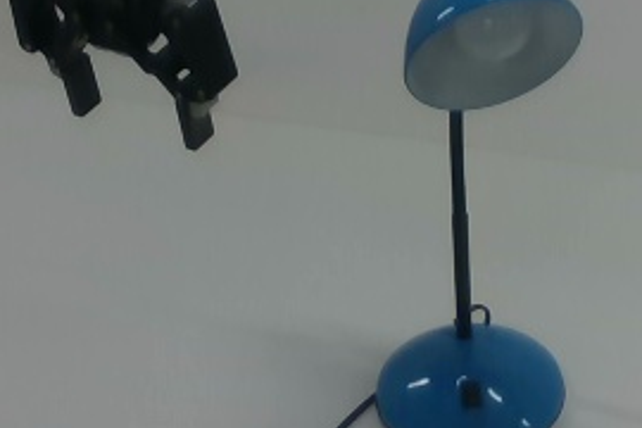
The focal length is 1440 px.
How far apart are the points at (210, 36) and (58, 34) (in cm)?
10.6
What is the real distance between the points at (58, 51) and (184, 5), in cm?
11.7
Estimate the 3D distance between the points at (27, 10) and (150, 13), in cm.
10.2
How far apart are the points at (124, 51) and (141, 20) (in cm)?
3.3
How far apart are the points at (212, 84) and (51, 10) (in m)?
0.135
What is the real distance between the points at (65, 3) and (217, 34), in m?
0.099
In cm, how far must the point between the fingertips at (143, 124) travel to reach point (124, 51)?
6.7
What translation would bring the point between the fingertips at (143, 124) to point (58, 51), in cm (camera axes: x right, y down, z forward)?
-5.0, -4.4, -1.8
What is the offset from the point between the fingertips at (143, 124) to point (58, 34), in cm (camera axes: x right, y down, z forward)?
-4.7, -5.2, -3.7
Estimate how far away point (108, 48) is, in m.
0.862
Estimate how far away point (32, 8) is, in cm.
88.2
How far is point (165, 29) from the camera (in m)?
0.859
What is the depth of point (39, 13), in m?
0.890
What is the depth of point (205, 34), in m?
0.828
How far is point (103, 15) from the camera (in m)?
0.845
